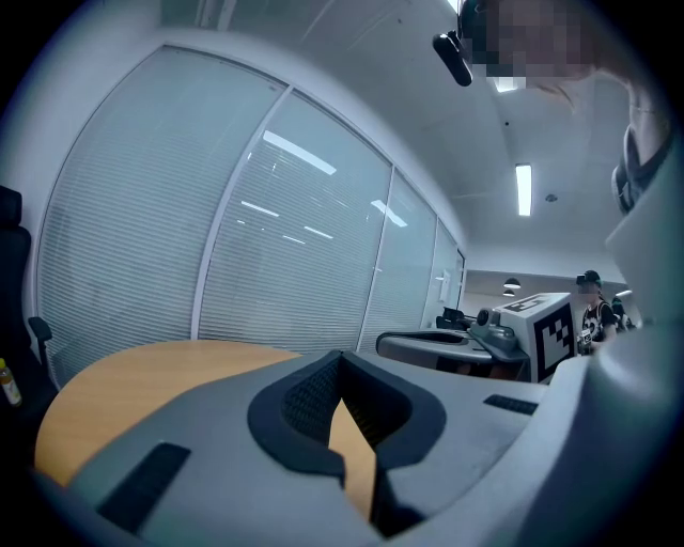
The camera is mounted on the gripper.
Input: Point (389,285) or point (464,221), farther from camera? Answer in a sentence.
Output: It would be point (464,221).
Input: Point (391,216) or point (461,220), farther from camera? Answer in a sentence.
Output: It would be point (461,220).
Input: Point (277,339) or point (437,245), farther from camera? Answer in a sentence.
Output: It would be point (437,245).
Input: Say the depth of point (437,254). Answer in a sentence.
Output: The camera is 1.98m from point (437,254).
Input: Point (391,216) is how far from point (389,285)? Tell me briefly.
Output: 0.61m or so.
Input: Checking: how far is point (461,220) from point (437,254)? Tell me briefly.
Output: approx 1.42m
